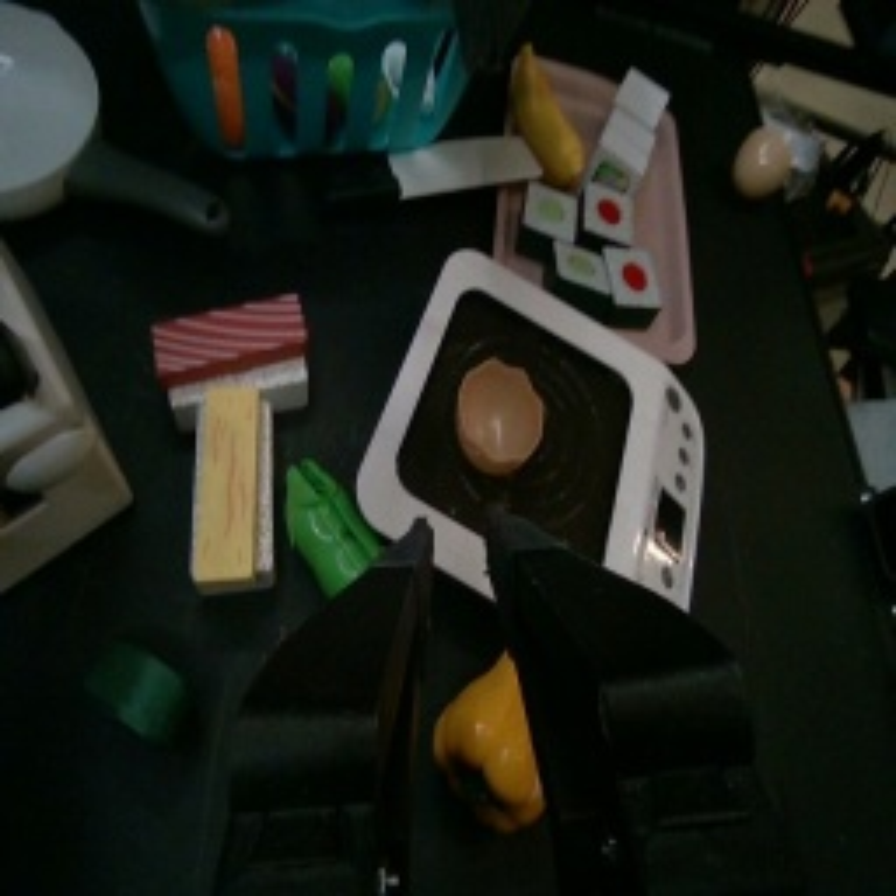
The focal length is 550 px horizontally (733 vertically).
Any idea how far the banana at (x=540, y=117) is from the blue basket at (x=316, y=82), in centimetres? They're about 17.0 cm apart.
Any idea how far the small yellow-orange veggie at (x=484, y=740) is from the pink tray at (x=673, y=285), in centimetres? They're about 29.5 cm apart.
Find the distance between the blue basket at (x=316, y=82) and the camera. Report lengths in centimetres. Roughly 32.0 cm from the viewpoint.
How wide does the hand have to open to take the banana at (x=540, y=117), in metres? Probably around 0.031 m.
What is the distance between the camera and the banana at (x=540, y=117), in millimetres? Looks like 404 mm.
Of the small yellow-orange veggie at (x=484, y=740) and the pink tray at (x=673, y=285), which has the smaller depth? It looks like the small yellow-orange veggie is nearer.
